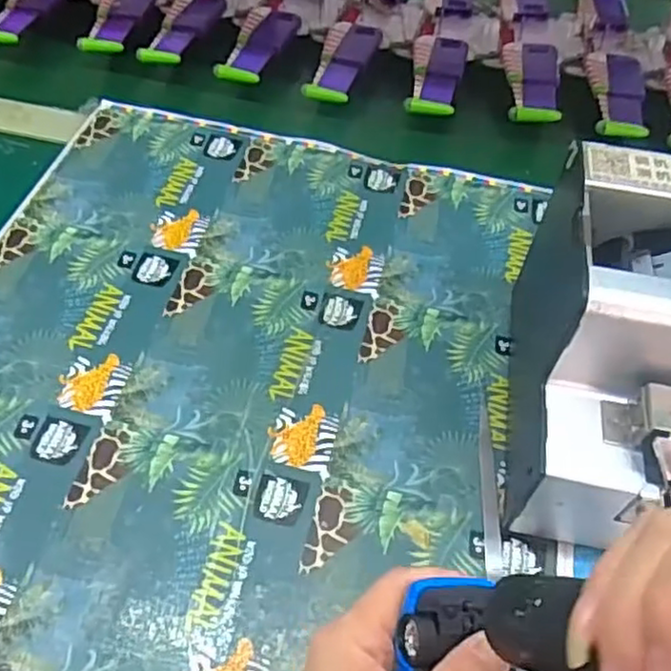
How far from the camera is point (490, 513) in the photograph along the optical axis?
0.392 m

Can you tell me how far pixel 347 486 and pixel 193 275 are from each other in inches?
7.75

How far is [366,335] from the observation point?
18.34 inches

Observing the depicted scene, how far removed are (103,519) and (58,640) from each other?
0.064 m

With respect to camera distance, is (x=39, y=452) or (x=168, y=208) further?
(x=168, y=208)

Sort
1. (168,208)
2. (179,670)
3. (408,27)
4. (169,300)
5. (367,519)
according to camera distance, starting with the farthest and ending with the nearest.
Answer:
(408,27)
(168,208)
(169,300)
(367,519)
(179,670)

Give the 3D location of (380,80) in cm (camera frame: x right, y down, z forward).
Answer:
(4.6, -25.9, 67.7)

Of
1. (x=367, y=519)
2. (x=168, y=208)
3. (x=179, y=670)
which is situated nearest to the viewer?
(x=179, y=670)

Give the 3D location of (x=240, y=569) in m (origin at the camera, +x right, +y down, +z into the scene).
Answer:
(-0.052, 0.129, 0.366)

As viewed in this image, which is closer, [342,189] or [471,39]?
[342,189]

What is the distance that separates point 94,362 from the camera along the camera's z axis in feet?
1.442

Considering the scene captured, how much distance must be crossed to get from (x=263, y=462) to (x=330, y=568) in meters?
0.075

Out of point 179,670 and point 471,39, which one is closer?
point 179,670

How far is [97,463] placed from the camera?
399 millimetres

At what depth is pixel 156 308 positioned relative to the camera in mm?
468

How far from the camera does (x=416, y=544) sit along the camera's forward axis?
1.247ft

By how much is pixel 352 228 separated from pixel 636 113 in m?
0.296

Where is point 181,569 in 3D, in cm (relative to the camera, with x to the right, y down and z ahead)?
(-8.4, 12.8, 36.6)

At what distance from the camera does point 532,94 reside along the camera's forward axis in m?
0.608

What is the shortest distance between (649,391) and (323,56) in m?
0.455

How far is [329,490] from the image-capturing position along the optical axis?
397 mm

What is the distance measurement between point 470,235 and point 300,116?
24.3 centimetres

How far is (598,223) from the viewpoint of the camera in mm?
373
